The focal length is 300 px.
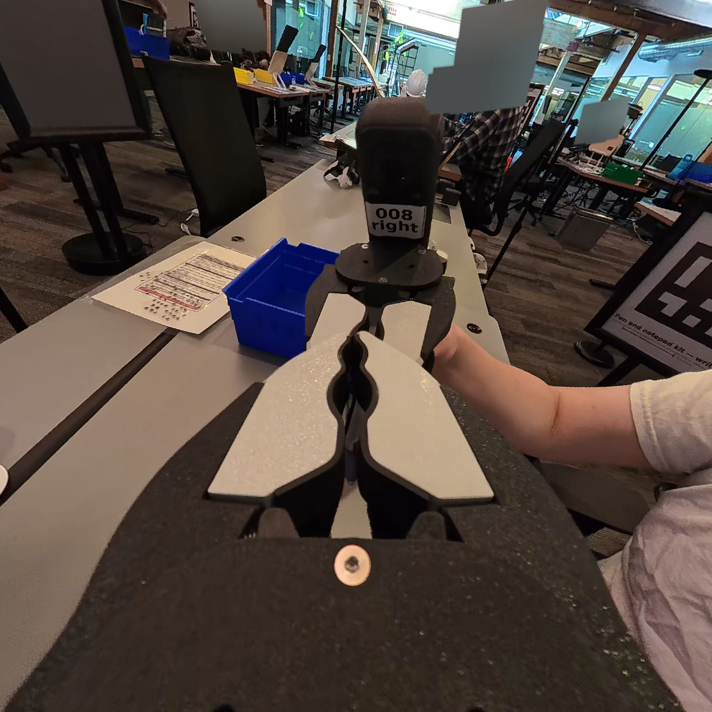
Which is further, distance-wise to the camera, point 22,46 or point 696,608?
point 22,46

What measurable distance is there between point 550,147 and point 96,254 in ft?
8.464

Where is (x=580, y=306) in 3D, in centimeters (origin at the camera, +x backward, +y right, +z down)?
(-251.1, 188.8, -41.9)

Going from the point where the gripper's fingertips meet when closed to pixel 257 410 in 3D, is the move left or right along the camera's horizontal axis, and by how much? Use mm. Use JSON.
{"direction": "left", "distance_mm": 27}

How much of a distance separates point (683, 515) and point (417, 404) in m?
0.403

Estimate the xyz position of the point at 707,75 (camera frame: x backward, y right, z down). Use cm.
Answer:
(-366.8, 431.5, -344.1)

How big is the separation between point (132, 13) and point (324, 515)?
275.9 cm

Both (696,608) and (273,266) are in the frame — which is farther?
(273,266)

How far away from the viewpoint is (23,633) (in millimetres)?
222

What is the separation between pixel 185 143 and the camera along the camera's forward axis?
2.962 ft

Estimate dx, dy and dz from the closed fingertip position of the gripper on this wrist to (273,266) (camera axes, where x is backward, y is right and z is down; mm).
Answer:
(-388, -147, -153)

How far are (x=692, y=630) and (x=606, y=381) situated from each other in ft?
1.912

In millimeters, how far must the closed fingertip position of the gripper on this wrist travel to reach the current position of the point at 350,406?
32

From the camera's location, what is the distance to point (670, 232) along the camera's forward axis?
55.6cm

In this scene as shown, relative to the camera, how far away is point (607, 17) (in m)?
4.575

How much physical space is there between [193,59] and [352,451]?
3.123 metres

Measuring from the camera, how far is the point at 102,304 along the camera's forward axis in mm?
481

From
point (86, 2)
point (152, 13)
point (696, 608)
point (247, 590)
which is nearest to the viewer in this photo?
point (247, 590)

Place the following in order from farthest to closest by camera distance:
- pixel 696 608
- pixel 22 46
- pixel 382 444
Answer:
pixel 22 46, pixel 696 608, pixel 382 444

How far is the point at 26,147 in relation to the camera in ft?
7.571

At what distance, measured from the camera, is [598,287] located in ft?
9.452

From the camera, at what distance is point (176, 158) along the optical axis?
3160mm

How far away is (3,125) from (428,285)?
459.5 centimetres

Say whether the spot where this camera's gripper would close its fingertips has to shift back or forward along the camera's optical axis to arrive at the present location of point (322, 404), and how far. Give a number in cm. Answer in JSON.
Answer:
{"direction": "back", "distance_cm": 5.7}

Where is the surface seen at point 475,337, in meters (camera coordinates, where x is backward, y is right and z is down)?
(-0.633, 0.253, -0.040)

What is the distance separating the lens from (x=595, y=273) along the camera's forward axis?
312.3 cm

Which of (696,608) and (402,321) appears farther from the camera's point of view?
(696,608)
